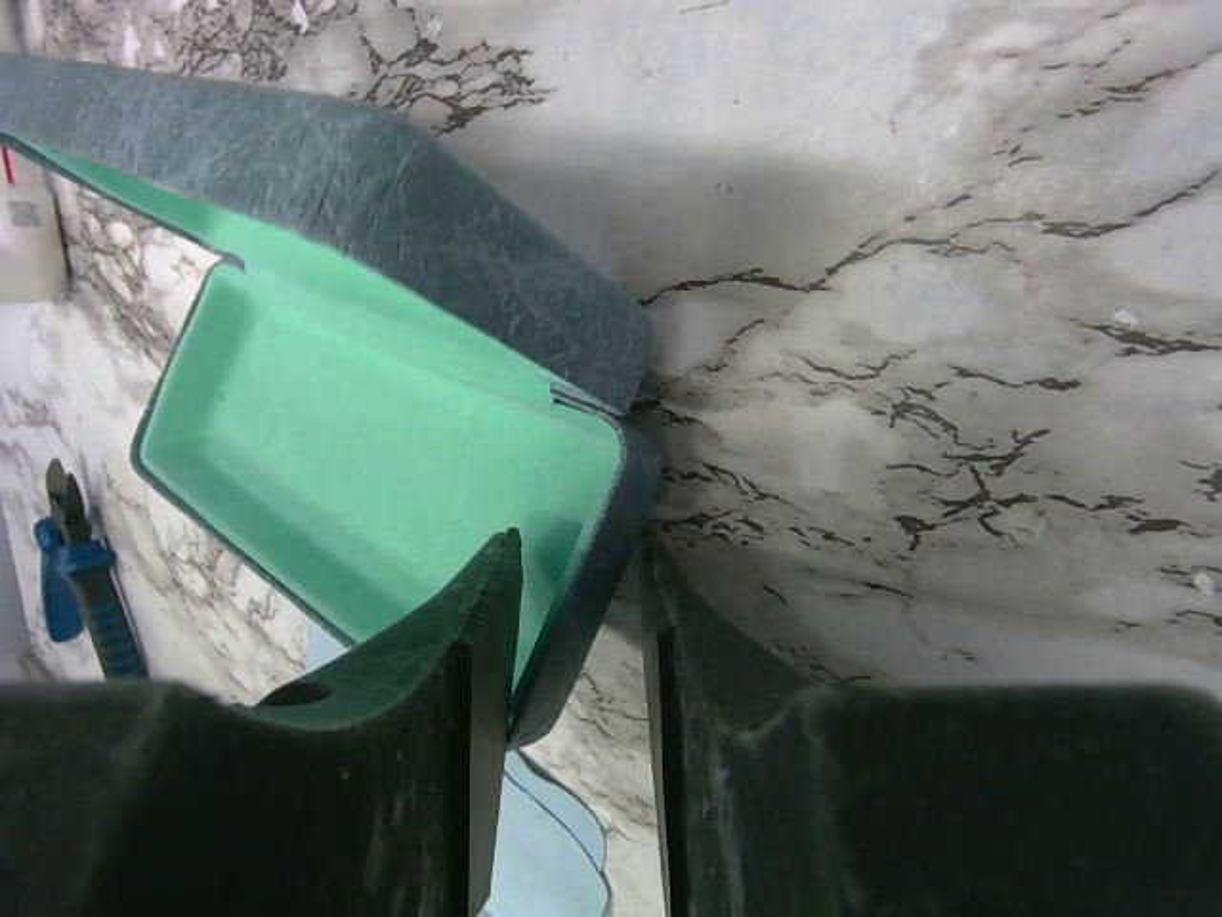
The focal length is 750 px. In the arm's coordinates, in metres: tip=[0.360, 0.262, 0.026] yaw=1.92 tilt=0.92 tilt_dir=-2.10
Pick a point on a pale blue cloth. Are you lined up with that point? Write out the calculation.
Pale blue cloth: at (548, 839)
Spot straight below the gripper: (617, 550)
Gap right in the image ≈ -0.030 m
Gap up in the image ≈ -0.088 m
Image right, in the arm's axes = (cos(yaw), sin(yaw)) = (cos(1.92), sin(1.92)) = (-0.342, 0.940)
Image up, in the arm's axes = (-sin(yaw), cos(yaw)) = (-0.940, -0.342)
Move = gap right × image right + gap up × image up = -0.030 × (-0.342, 0.940) + (-0.088) × (-0.940, -0.342) = (0.093, 0.002) m
New position = tip + move = (0.360, 0.262) + (0.093, 0.002) = (0.453, 0.264) m
Distance to move = √(0.093² + 0.002²) = 0.093 m
Lined up (within 0.02 m)? 0.093 ≥ 0.02, so no
